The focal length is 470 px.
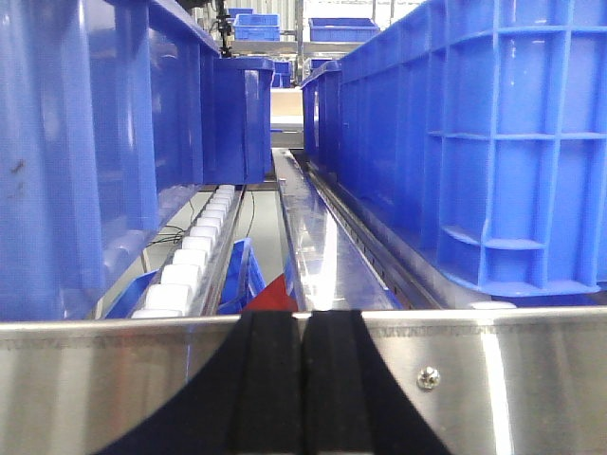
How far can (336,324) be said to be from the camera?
95 mm

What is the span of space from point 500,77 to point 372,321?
13.0cm

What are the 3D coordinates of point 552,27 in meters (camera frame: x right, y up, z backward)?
(0.116, 0.080, -0.211)

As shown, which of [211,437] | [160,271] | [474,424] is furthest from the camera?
[160,271]

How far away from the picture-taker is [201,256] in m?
0.358

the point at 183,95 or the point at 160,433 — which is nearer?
the point at 160,433

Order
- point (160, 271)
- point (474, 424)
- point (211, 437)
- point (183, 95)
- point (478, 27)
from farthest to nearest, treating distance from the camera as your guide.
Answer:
point (183, 95) > point (160, 271) > point (478, 27) > point (474, 424) > point (211, 437)

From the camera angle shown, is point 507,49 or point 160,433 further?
point 507,49

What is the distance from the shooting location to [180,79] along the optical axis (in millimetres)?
466

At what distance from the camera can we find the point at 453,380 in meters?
0.179

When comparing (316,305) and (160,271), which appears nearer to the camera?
(316,305)

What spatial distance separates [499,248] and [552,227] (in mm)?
29

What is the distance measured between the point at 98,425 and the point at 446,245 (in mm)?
198

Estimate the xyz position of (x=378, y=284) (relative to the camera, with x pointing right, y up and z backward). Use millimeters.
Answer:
(47, -43, -255)

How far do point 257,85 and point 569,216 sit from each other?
0.476 meters

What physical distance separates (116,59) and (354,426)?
10.38 inches

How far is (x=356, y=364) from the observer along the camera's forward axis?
0.084m

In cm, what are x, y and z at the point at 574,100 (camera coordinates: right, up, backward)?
(13.3, 5.0, -22.4)

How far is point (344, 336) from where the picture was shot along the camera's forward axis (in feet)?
0.302

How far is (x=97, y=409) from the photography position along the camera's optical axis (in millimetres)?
170

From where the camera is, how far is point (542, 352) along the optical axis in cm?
18.5

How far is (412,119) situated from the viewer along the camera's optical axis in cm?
32.4

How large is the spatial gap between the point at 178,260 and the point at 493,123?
0.230 meters
